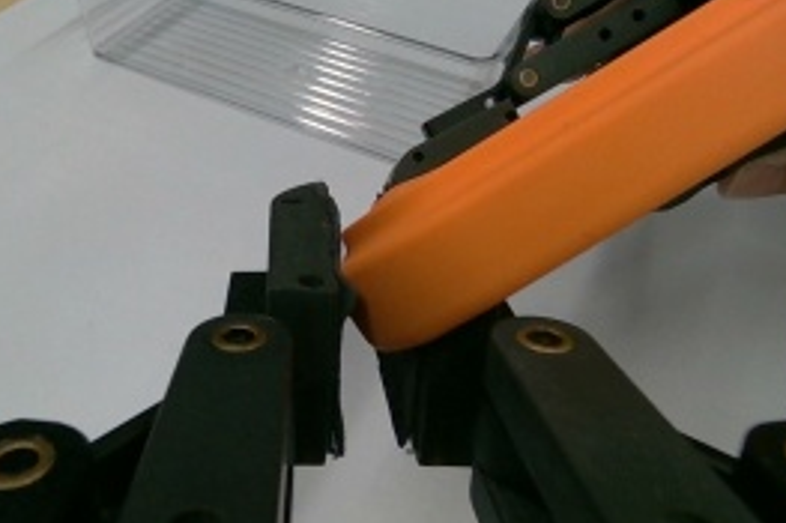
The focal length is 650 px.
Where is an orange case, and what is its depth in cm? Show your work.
Location: (470, 231)
Edges: (606, 67), (681, 193)
Apparent size = sqrt((681 - 606)**2 + (193 - 67)**2) = 147 px
Real size ~ 1.9 cm
Depth = focal length * real size / apparent size = 650 * 1.9 / 147 = 8.4 cm
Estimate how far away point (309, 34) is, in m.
0.43
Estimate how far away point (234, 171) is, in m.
0.34
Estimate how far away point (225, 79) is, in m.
0.40
